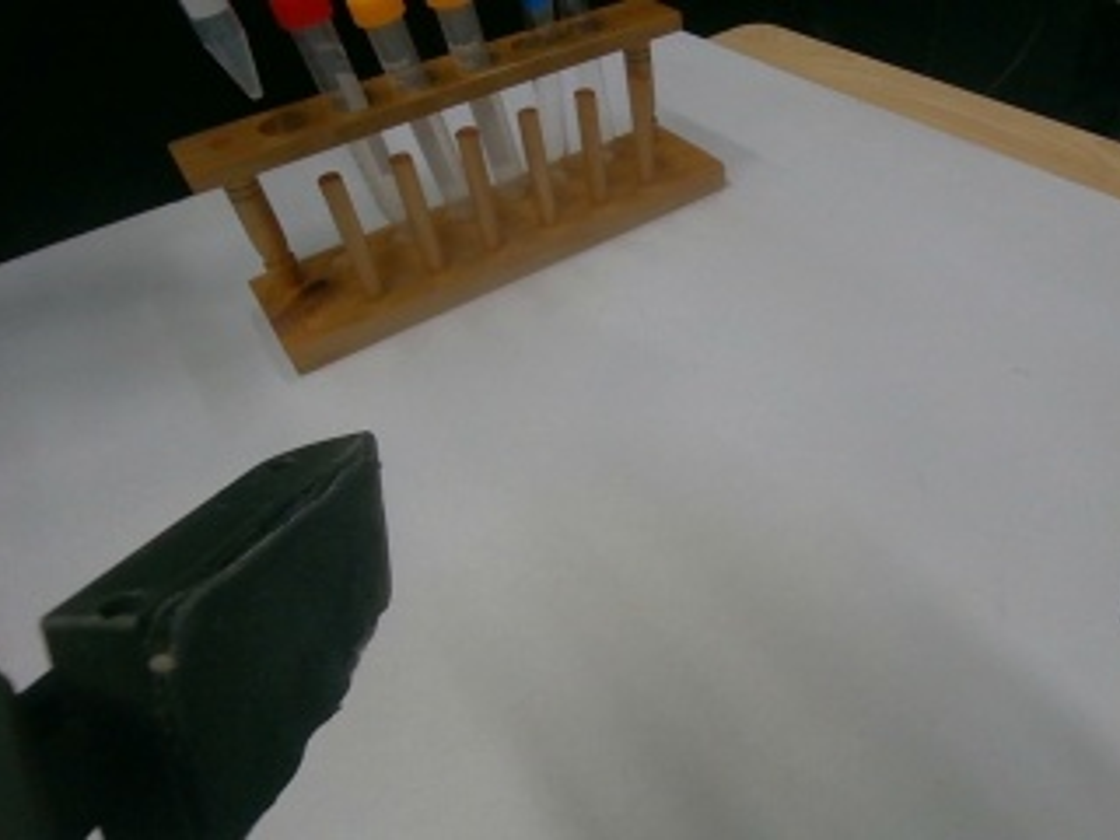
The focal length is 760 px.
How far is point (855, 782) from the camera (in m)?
0.202
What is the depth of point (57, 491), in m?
0.293
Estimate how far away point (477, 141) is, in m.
0.328
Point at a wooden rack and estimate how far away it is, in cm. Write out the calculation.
Location: (348, 295)
Opposite edges: (257, 251), (653, 119)
Size in pixels = sqrt((653 - 257)^2 + (251 - 119)^2) = 417 px
Real size ≈ 20.1 cm
Depth = focal length * real size / size in pixels = 760 * 20.1 / 417 = 36.6 cm
